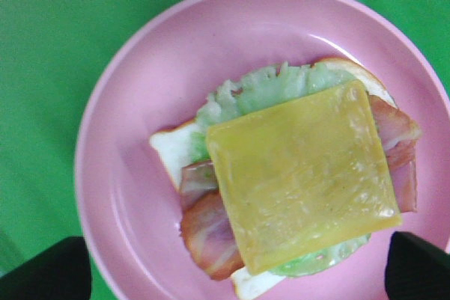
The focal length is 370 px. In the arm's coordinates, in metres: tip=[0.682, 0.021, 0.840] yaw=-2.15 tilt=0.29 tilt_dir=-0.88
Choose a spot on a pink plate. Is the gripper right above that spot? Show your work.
Pink plate: at (200, 44)
Where the gripper would land: (224, 215)
Offset right in the picture ≈ -0.013 m
Offset up in the picture ≈ 0.089 m
Picture right, in the arm's axes = (cos(yaw), sin(yaw)) = (cos(-2.15), sin(-2.15)) = (-0.547, -0.837)
Picture up, in the arm's axes = (-sin(yaw), cos(yaw)) = (0.837, -0.547)
Move = offset right * picture right + offset up * picture up = -0.013 * (-0.547, -0.837) + 0.089 * (0.837, -0.547) = (0.082, -0.038) m
Target = tip + move = (0.682, 0.021) + (0.082, -0.038) = (0.764, -0.017) m
Length of the move = sqrt(0.082^2 + (-0.038)^2) = 0.090 m
Lined up (within 0.02 m)? 0.090 >= 0.02, so no
